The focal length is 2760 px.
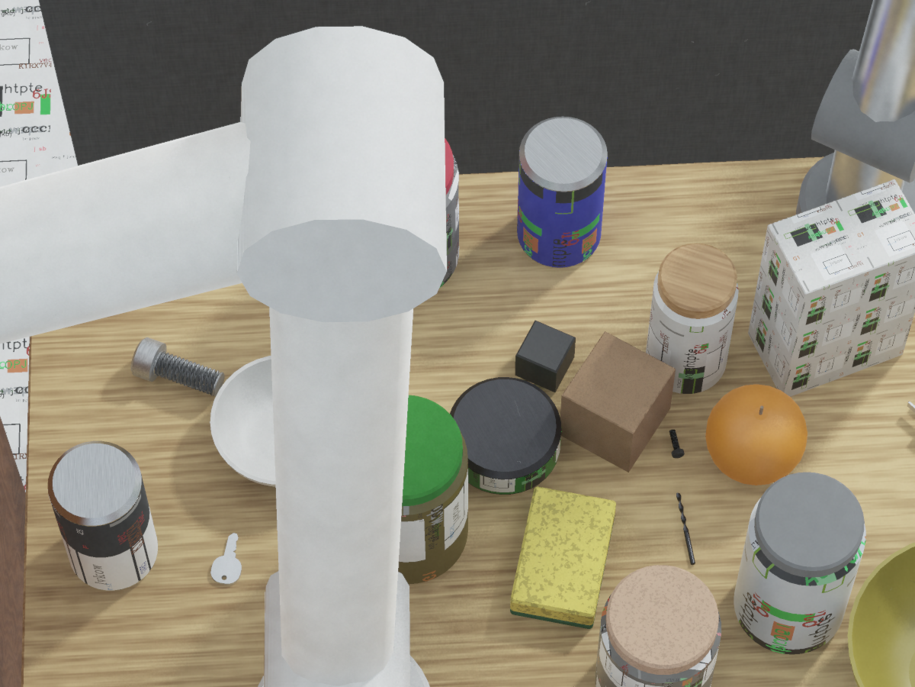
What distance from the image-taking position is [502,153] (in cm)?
262.0

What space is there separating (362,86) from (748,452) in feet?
2.61

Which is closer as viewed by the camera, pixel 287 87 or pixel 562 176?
pixel 287 87

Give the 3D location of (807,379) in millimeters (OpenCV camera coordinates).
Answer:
(264, 27, 2081)

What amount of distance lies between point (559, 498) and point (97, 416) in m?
0.36

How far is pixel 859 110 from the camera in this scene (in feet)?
6.58

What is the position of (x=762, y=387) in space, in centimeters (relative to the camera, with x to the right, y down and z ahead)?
(22.5, 3.2, 203.3)

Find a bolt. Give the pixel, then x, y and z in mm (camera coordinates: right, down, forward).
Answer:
(675, 445), at (164, 76, 2070)

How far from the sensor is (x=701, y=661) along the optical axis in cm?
187.7

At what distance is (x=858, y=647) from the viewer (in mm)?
1960

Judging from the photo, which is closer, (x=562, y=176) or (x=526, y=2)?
(x=562, y=176)

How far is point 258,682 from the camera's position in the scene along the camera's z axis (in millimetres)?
1989

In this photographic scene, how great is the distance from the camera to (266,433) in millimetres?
2080

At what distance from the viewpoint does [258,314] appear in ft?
7.00

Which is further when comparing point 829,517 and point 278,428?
point 829,517

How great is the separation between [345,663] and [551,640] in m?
0.28

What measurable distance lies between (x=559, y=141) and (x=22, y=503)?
833 millimetres

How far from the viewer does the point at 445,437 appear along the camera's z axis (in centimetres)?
191.9
